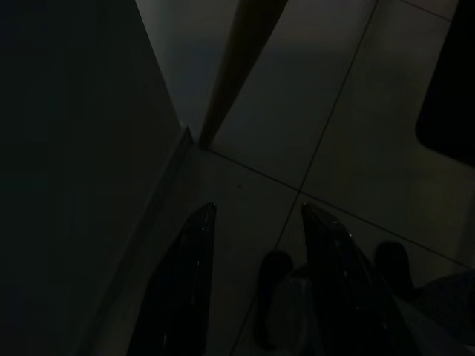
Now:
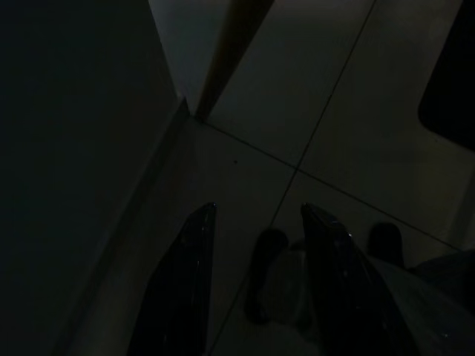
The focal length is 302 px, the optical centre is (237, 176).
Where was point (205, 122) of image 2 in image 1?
[208, 149]
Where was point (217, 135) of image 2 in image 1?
[220, 161]
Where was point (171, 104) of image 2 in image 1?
[175, 134]
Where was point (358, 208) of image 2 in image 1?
[362, 228]
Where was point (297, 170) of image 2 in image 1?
[300, 192]
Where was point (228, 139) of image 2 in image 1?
[231, 164]
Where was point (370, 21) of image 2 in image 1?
[364, 47]
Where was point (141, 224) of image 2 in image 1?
[148, 250]
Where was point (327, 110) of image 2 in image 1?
[326, 133]
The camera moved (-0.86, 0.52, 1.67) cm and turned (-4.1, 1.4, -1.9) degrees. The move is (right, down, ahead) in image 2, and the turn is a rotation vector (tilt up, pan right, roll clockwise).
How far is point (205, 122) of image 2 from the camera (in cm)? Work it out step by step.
In image 1: (208, 149)
Lens distortion: small
With the camera's turn undone = (208, 149) rotated by (4.1, -1.4, 1.9) degrees = (202, 126)
Shift in y = 126 - 122 = 4 px, too small to triangulate
Depth ≈ 68.9 cm
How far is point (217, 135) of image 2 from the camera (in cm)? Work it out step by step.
In image 1: (220, 161)
Lens distortion: small
With the camera's turn undone = (220, 161) rotated by (4.1, -1.4, 1.9) degrees = (213, 138)
Shift in x = 213 - 217 = -4 px, too small to triangulate
Depth ≈ 68.4 cm
